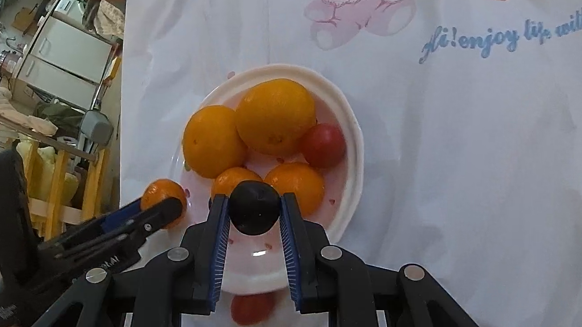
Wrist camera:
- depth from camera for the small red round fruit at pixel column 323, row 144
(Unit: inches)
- about 7.1 in
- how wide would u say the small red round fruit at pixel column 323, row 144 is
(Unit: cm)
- about 3.1 cm
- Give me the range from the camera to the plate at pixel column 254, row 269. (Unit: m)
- about 0.194 m
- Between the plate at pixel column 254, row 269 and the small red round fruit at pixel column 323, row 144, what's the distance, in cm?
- about 10.9 cm
